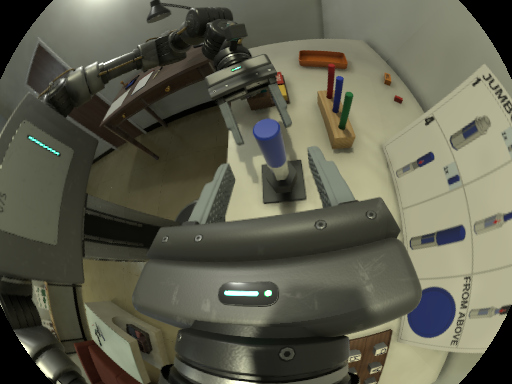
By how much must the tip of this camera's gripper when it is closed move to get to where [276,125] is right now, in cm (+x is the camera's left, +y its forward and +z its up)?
(-0.9, 1.6, 4.4)

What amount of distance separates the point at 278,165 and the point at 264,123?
2.61 inches

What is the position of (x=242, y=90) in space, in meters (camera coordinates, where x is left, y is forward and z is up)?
(0.022, 0.242, 0.167)

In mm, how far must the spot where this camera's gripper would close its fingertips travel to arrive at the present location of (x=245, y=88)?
168

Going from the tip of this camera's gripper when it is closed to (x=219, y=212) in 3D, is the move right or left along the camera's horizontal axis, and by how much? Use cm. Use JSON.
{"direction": "left", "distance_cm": 3.8}

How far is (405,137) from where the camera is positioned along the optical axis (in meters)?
0.219

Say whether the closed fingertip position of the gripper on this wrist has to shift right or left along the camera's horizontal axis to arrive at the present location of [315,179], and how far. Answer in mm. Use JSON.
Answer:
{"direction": "right", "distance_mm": 32}

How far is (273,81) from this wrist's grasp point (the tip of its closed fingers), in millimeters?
165

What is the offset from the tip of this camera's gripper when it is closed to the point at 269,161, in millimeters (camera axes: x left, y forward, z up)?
(-5, 62, 14)

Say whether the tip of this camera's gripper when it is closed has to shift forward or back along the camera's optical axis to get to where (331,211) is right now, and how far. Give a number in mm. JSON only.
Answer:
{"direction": "back", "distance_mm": 89}

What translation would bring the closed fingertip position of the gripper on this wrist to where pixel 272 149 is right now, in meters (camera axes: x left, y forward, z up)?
(-0.006, 0.032, 0.022)

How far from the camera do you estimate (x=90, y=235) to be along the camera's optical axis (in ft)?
1.104

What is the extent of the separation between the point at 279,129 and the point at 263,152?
0.038m

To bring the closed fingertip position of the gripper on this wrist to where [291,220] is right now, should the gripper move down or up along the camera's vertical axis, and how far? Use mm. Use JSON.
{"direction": "down", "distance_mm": 36}

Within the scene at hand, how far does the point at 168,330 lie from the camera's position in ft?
3.264

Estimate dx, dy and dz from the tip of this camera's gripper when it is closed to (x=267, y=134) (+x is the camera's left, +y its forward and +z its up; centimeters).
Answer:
(0.0, 1.5, 3.4)

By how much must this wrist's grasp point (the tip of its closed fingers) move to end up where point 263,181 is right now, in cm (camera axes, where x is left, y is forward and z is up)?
(-0.2, 17.0, -0.5)

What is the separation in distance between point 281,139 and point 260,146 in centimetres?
2.5

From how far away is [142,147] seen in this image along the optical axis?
134.4cm

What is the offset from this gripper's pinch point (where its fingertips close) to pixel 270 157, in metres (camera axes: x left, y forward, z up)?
(-0.006, 0.050, 0.016)
